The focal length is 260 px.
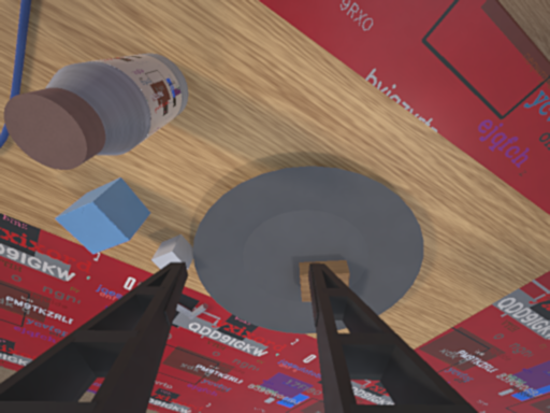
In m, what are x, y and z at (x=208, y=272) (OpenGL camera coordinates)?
(-0.069, -0.069, -0.275)

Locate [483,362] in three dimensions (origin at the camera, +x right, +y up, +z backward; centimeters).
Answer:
(29.2, -21.9, -37.1)

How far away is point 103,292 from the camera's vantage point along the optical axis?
32.1 centimetres

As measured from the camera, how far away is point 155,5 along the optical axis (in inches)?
6.49

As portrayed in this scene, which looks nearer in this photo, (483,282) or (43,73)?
(43,73)

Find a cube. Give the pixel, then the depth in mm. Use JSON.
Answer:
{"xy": [174, 252], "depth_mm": 247}

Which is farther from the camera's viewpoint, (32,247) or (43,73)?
(32,247)

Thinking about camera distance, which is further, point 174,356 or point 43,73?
point 174,356

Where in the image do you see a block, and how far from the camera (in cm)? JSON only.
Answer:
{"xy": [104, 216], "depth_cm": 20.5}

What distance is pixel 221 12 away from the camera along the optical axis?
0.542ft

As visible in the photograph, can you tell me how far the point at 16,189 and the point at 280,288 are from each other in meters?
0.273

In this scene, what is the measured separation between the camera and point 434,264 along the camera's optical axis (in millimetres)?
273

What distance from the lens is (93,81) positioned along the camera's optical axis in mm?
114

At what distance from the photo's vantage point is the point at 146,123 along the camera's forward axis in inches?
5.39

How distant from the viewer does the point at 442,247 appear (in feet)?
0.855

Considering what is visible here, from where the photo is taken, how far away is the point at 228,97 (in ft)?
0.632

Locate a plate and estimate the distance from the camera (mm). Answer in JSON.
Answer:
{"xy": [305, 228], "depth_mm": 250}

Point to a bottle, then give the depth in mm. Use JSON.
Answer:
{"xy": [96, 109], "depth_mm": 112}

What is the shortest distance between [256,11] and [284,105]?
0.059 m

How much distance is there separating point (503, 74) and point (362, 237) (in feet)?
0.511

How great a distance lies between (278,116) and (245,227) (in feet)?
0.343
